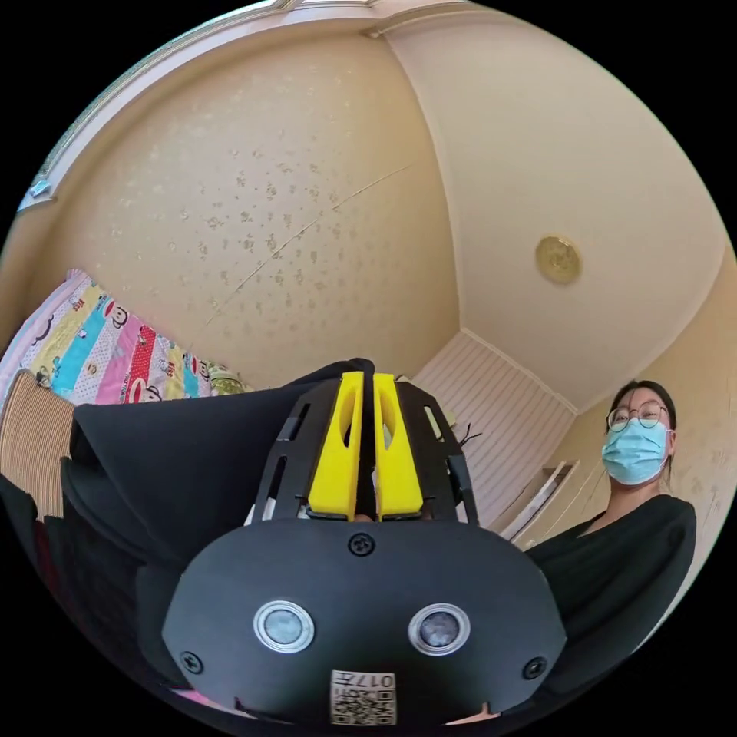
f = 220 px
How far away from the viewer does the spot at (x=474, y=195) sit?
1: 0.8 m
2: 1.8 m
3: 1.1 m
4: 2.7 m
2
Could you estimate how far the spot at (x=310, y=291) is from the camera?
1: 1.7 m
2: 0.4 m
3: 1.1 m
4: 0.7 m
1
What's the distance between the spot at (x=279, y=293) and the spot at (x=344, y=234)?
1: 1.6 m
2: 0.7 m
2
